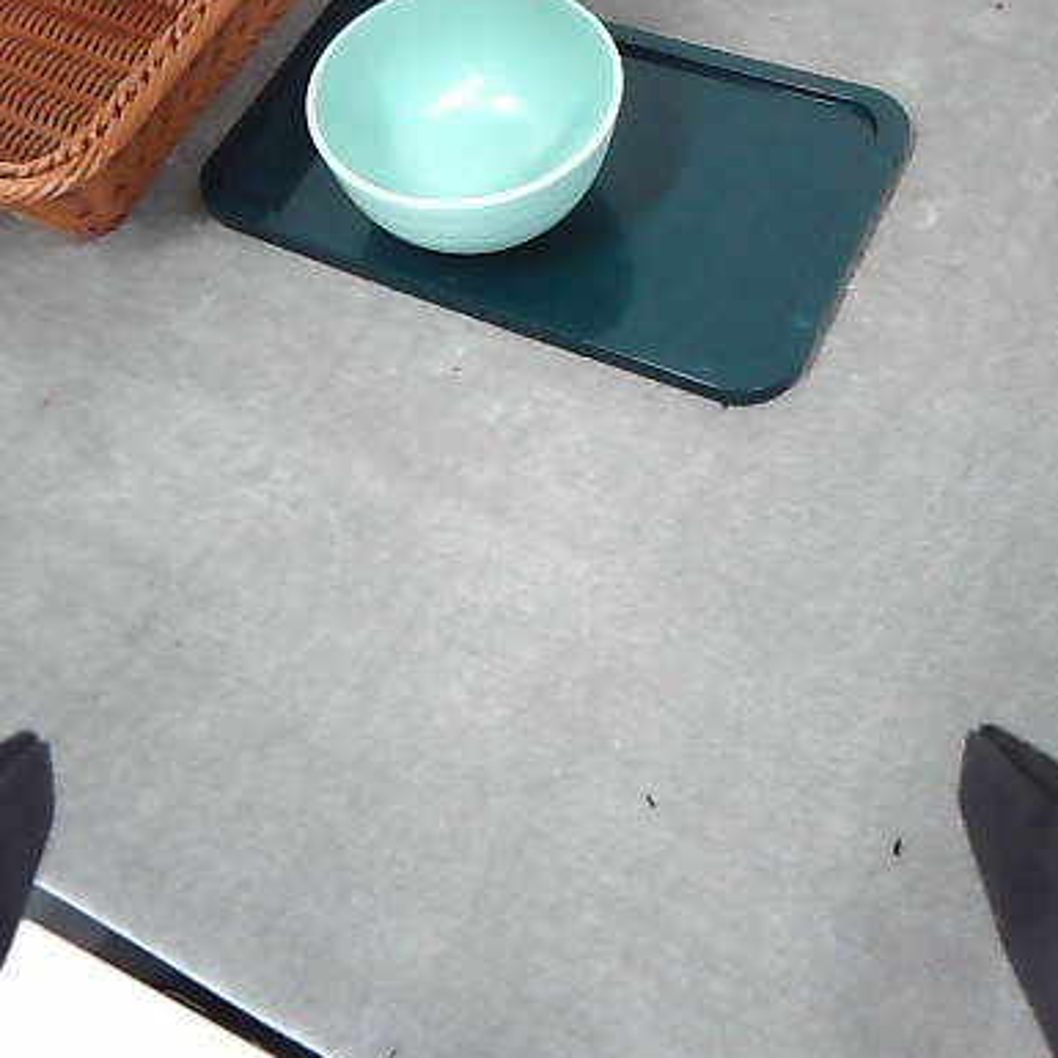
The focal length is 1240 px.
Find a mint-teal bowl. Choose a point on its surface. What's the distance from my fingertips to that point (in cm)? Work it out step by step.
Where the fingertips would meet: pixel (516, 768), depth ≈ 12.3 cm
Mint-teal bowl: pixel (463, 105), depth ≈ 51.5 cm
Ahead = object depth − fingertip depth = 51.5 − 12.3 = 39.2 cm
Right of the fingertips ≈ -1.9 cm
Down from the fingertips ≈ -18.2 cm
Distance = √(ahead² + right² + down²) = √(39.2² + (-1.9)² + (-18.2)²) = 43.3 cm
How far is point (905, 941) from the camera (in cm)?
36.0
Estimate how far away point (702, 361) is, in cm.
46.3
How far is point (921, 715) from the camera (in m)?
0.392
